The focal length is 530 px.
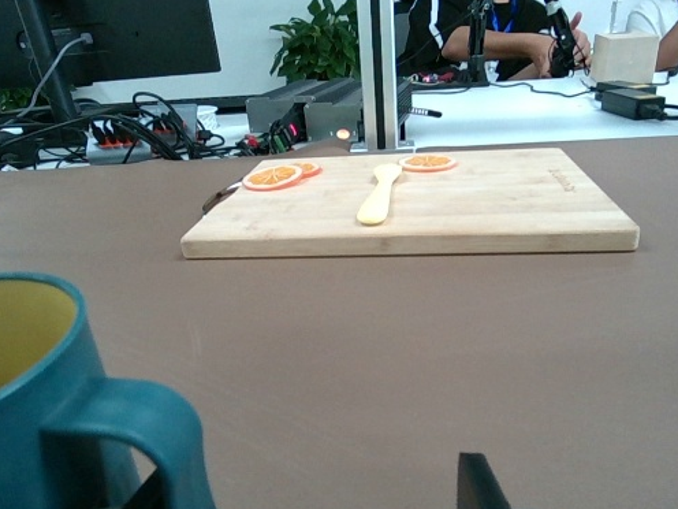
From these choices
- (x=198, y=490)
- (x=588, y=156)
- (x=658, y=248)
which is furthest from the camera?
(x=588, y=156)

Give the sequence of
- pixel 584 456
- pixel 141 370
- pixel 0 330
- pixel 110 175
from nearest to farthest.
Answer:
1. pixel 0 330
2. pixel 584 456
3. pixel 141 370
4. pixel 110 175

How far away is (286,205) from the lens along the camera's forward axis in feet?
1.500

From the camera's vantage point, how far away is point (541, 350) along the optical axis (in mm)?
263

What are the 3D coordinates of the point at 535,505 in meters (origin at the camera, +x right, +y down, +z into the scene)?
(0.069, 0.089, 0.178)

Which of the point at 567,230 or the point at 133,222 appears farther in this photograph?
the point at 133,222

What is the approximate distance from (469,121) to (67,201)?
1.959 ft

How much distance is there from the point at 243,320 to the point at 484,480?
0.210 metres

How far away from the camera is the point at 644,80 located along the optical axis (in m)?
1.077

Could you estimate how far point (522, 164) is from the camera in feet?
1.697

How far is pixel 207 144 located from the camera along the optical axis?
0.830m

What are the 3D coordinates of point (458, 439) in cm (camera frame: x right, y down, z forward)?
(4.9, 7.6, 21.1)

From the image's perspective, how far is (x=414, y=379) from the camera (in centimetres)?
25.1

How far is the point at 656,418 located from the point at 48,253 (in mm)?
448

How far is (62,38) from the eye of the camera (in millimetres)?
943

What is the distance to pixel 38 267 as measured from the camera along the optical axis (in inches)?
16.60

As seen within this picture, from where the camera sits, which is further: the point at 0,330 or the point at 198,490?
the point at 0,330

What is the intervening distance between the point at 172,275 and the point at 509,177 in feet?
0.995

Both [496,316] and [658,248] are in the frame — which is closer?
[496,316]

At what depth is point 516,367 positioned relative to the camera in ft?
0.826

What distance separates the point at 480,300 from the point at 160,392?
22.9 centimetres

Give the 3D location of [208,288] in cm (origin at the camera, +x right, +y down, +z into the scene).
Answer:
(-8.8, 2.3, 36.2)

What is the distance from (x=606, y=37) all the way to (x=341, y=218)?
933mm
